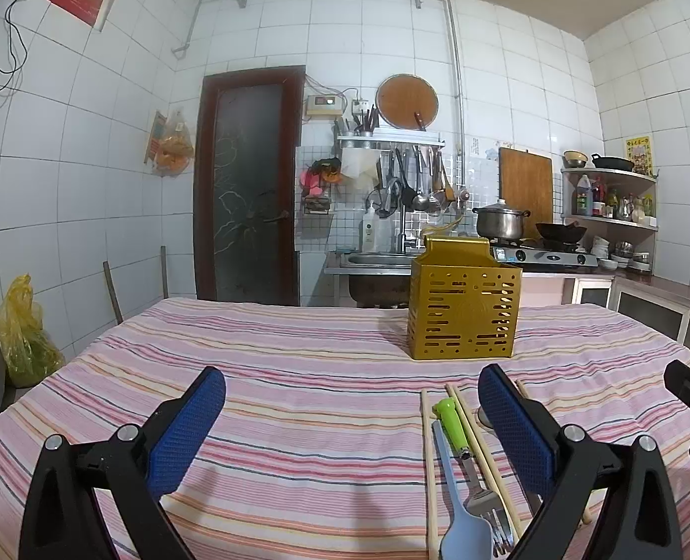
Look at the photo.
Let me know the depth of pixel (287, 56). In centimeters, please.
about 147.7 centimeters

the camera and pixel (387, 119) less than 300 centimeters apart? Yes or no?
yes

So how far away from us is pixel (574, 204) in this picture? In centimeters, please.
about 160.5 centimeters

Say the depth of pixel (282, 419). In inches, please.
about 10.3 inches

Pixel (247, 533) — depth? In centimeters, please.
about 13.4 centimeters

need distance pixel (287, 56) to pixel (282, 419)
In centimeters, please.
about 193.9 centimeters

